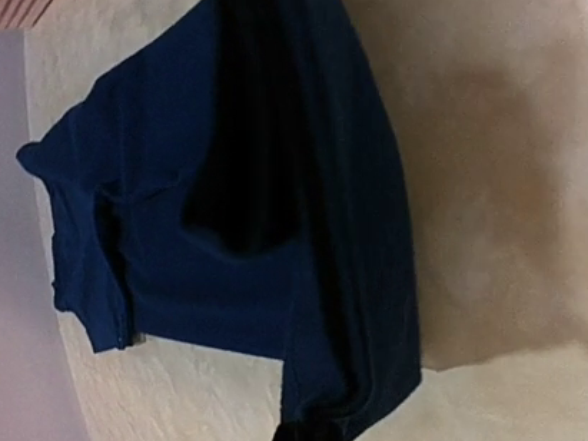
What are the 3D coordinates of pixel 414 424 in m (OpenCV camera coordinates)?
(0.052, 0.089, 0.195)

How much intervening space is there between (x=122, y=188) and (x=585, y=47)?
0.305m

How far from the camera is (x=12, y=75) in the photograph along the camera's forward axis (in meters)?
0.636

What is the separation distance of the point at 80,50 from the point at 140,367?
0.997ft

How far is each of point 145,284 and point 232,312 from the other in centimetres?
11.2

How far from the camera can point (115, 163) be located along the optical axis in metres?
0.349

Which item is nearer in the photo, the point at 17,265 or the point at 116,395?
the point at 116,395

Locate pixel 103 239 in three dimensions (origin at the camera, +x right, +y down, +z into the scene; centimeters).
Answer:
(-15.3, 1.7, 37.2)

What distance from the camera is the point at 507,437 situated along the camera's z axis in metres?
0.163

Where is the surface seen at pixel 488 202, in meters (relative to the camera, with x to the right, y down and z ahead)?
(0.067, -0.006, 0.158)

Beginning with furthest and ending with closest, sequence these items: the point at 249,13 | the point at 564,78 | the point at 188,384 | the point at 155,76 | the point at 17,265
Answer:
1. the point at 17,265
2. the point at 188,384
3. the point at 155,76
4. the point at 564,78
5. the point at 249,13

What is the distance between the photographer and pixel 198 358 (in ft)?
1.070

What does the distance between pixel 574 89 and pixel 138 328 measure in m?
0.359

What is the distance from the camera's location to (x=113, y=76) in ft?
1.069

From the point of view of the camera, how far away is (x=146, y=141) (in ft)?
1.027

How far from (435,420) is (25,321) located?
638mm

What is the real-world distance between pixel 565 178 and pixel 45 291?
700mm

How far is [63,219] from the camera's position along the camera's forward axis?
0.498m

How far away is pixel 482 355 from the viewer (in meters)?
0.167

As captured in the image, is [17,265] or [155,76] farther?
[17,265]

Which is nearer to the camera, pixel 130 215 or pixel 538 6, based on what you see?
pixel 538 6

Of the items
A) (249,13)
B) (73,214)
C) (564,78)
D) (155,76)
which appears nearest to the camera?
(249,13)

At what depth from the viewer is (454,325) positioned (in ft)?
0.573
